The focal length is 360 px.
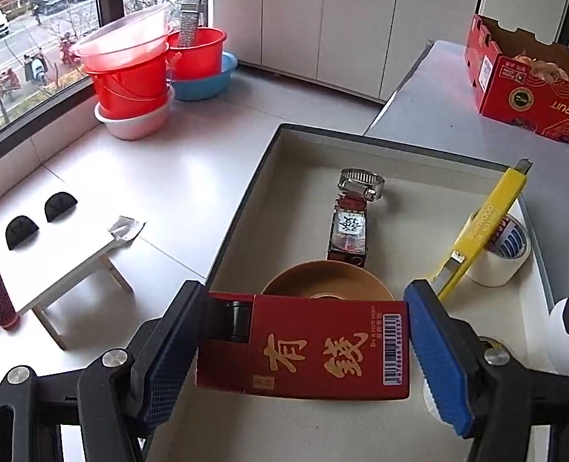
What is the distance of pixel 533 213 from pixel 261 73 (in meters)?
1.561

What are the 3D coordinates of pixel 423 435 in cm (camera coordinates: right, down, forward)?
(7.1, 11.1, 15.7)

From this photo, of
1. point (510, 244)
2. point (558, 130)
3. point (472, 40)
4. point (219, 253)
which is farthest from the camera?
point (472, 40)

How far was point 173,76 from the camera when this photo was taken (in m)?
1.331

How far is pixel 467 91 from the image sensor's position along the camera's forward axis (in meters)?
0.440

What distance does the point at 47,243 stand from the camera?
26.29 inches

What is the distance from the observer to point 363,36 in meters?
1.181

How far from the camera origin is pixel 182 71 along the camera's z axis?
130.8cm

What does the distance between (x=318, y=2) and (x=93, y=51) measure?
85.4 centimetres

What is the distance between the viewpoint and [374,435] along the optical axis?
159 millimetres

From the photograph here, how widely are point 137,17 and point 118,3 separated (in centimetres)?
22.4

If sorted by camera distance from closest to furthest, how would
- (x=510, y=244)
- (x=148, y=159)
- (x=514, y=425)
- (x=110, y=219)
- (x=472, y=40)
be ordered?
(x=514, y=425) → (x=510, y=244) → (x=472, y=40) → (x=110, y=219) → (x=148, y=159)

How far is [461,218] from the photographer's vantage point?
0.868ft

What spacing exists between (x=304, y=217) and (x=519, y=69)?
32.8cm

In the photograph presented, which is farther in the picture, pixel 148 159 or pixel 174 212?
pixel 148 159

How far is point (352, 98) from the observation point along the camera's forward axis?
4.801 ft

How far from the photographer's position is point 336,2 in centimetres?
113.5

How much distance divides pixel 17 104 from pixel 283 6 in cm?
115.1

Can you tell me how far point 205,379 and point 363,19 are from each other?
1.356m

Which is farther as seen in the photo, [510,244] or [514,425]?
[510,244]

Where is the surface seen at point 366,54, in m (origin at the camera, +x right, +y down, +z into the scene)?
(0.312, -0.677, 1.230)

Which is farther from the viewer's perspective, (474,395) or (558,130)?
(558,130)

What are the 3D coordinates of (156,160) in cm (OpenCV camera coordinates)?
(-44.5, -23.4, 115.9)
